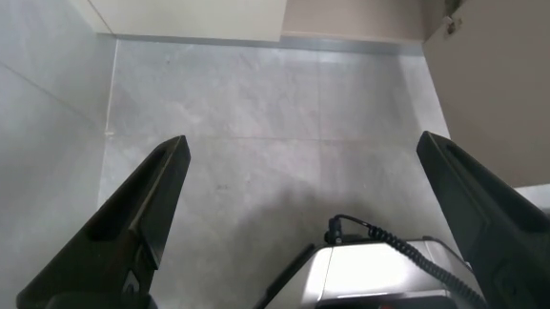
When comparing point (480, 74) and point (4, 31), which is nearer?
point (4, 31)

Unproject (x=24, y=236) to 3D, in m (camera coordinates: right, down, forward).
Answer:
(-0.414, 0.135, 0.517)

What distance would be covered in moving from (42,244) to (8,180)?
147mm

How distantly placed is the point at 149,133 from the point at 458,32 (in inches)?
29.47

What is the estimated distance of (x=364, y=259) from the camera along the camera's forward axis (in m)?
0.546

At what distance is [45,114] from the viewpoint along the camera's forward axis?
22.17 inches

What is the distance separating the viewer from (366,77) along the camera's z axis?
873 millimetres

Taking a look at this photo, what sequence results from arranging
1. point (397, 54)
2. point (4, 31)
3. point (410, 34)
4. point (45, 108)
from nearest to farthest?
point (4, 31), point (45, 108), point (410, 34), point (397, 54)

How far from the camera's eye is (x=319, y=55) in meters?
0.877

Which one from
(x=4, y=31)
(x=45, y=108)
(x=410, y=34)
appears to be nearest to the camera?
(x=4, y=31)

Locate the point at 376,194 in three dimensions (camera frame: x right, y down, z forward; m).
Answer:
(0.267, 0.104, 0.813)

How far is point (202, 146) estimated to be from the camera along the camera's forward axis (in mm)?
799

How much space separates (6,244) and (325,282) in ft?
1.676

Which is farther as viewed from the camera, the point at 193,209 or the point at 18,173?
the point at 193,209

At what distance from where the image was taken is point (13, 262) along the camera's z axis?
0.494 m

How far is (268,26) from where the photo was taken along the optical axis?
2.257 ft

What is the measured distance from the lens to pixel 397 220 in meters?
0.807

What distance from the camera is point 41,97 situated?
1.806 ft

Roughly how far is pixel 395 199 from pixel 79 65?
0.807 meters

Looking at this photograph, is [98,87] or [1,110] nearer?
[1,110]

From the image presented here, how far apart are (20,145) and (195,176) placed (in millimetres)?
355

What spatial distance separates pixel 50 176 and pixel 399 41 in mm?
793

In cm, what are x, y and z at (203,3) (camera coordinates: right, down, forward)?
(-14.0, -29.7, 61.5)
